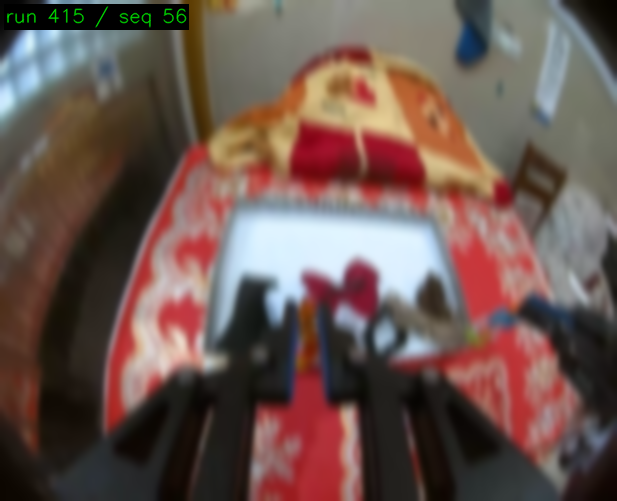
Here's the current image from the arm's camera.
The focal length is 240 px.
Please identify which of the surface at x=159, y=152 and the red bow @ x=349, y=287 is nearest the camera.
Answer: The red bow @ x=349, y=287.
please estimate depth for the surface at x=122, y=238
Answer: 38.3 centimeters.
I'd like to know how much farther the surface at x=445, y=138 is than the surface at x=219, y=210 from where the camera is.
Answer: 9.8 centimeters.
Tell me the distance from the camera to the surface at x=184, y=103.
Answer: 52.2 centimeters.
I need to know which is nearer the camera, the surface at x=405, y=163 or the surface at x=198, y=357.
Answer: The surface at x=198, y=357.
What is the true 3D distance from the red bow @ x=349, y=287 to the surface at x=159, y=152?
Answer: 55.5 centimeters.
